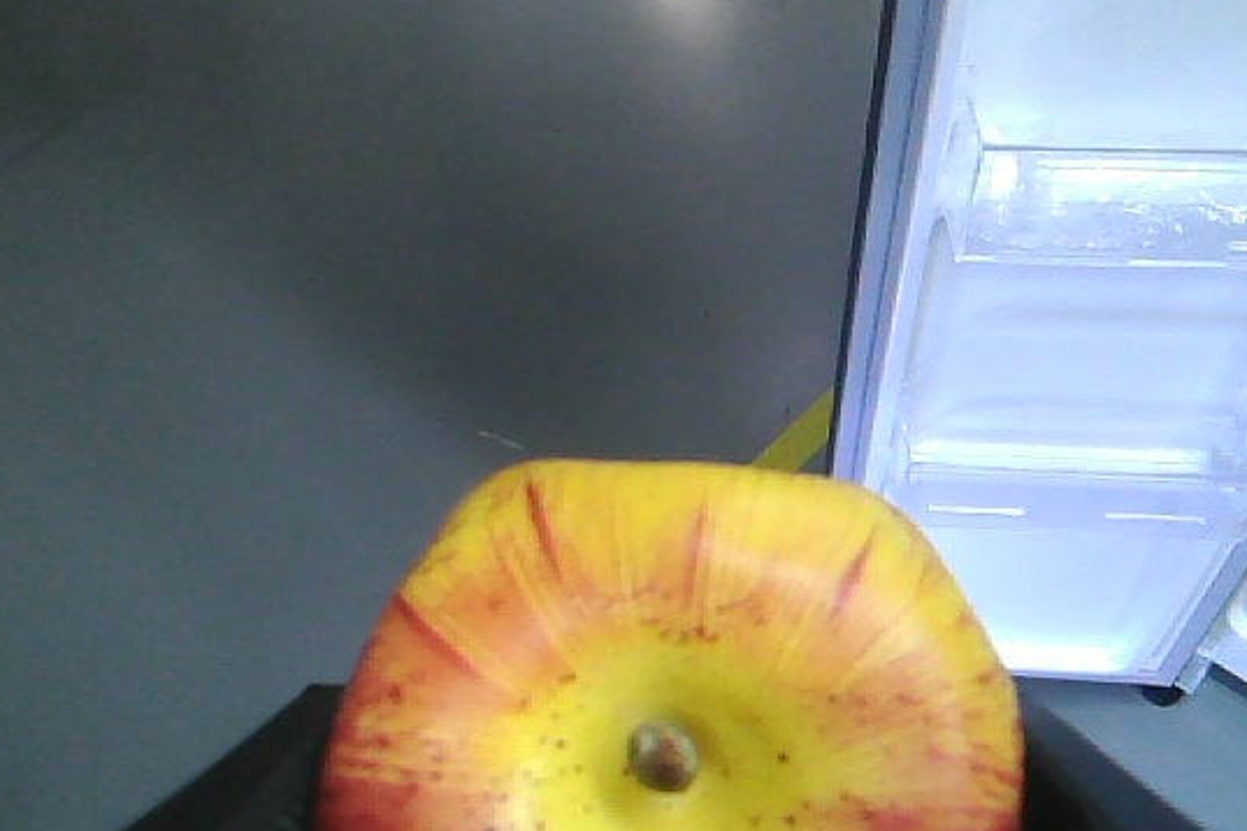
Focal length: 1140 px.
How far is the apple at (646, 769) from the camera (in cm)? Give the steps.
Actual span ≈ 6.0 cm
Edge pixels: (323, 769), (1020, 769)
Span in pixels = 1020 − 323 = 697 px
Depth = focal length × actual span ÷ span in pixels = 1140 × 6.0 ÷ 697 = 9.8 cm
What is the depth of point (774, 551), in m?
0.105
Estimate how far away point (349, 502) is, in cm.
148.0
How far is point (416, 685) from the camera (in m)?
0.101
